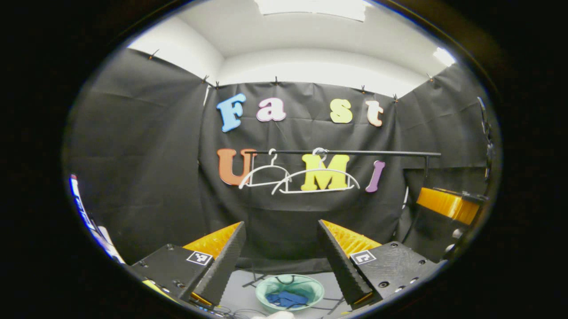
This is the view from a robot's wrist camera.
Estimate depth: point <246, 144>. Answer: About 100.7 cm
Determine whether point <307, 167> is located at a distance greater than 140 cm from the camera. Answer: No
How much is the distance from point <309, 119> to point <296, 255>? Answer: About 127.0 cm
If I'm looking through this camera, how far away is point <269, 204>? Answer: About 97.5 cm
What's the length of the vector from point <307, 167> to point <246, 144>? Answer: About 47.8 cm
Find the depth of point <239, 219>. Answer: About 100.7 cm
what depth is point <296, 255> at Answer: About 97.3 cm
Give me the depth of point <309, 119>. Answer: About 98.4 cm
